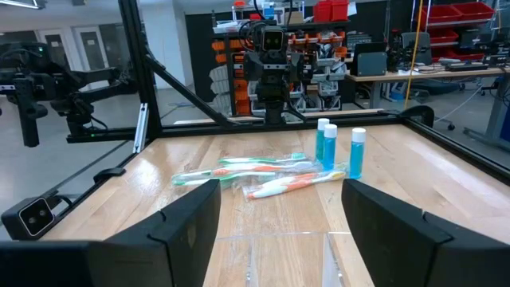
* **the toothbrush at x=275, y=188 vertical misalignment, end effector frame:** 17.0cm down
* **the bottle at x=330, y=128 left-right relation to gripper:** Right
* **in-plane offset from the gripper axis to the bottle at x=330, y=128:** 12.2cm right; 8.1cm down
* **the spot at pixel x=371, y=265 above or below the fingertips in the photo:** Below
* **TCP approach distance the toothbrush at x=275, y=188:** 29.2cm
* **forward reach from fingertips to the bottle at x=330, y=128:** 35.0cm
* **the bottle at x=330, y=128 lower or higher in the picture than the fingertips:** Higher
